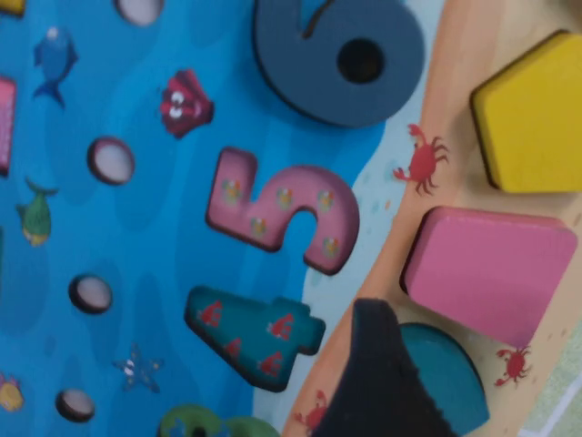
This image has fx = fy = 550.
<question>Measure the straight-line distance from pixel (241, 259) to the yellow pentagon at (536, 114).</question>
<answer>Just about 0.081 m.</answer>
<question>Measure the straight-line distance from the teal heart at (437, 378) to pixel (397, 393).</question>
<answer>Just about 0.082 m.</answer>
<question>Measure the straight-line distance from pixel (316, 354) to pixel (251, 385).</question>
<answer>Just about 0.022 m.</answer>
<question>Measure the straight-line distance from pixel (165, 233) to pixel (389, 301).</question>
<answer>Just about 0.063 m.</answer>
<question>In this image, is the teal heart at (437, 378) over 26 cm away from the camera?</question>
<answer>No.</answer>
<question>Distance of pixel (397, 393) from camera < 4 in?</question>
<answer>Yes.</answer>
